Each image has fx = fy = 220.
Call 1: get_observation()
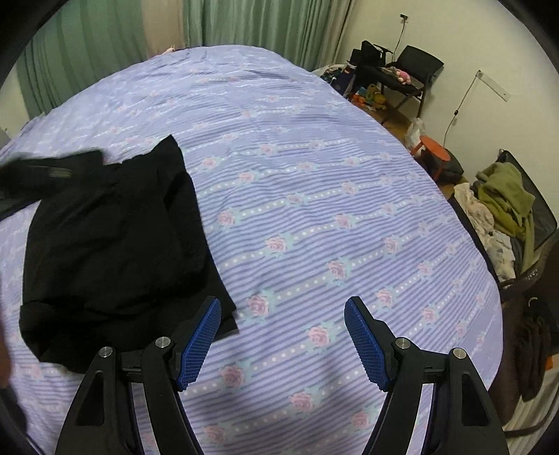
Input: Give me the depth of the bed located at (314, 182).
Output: Maybe 27.8 cm.
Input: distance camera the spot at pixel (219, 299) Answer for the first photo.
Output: Approximately 17.9 cm.
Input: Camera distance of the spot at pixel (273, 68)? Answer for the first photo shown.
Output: The spot at pixel (273, 68) sits about 53.9 cm away.
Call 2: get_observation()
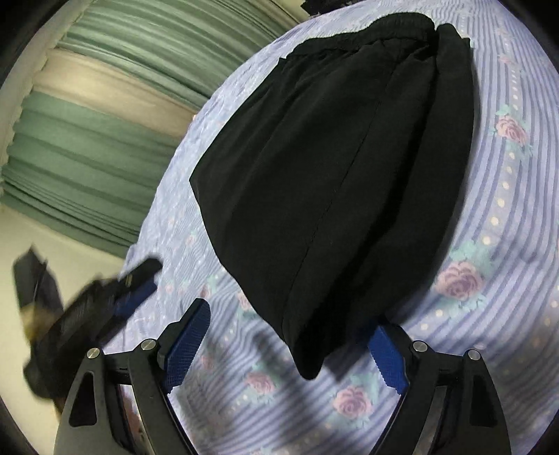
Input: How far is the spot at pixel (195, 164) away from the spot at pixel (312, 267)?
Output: Around 39.0 cm, point to point.
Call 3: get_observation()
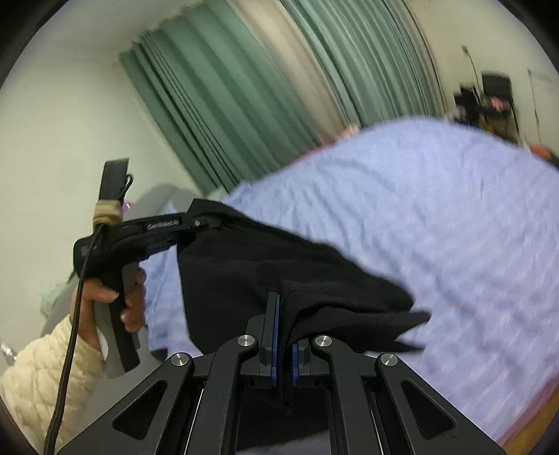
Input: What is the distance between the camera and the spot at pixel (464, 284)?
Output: Roughly 34.8 cm.
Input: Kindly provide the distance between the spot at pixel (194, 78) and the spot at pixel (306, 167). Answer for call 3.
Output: They're about 157.4 cm apart.
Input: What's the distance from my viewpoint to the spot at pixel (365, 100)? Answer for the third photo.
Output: Roughly 180.6 cm.
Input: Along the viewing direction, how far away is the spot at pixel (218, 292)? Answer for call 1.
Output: Estimated at 18.1 cm.
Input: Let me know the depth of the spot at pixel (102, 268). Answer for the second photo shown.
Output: About 170.8 cm from the camera.
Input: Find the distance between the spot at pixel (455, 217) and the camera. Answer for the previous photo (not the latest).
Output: 6.5 cm, roughly.
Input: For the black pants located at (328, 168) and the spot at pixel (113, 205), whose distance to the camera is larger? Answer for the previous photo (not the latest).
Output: Farther: the spot at pixel (113, 205)
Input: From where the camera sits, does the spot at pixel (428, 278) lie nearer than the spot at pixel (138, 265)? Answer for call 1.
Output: no
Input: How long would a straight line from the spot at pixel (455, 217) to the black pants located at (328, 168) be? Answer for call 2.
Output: roughly 6.6 cm
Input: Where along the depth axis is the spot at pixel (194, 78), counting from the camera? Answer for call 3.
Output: About 157.6 cm.
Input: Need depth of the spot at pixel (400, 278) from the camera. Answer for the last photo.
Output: Around 45.7 cm.
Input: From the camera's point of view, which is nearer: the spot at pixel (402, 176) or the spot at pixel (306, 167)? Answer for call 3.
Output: The spot at pixel (402, 176) is nearer the lens.
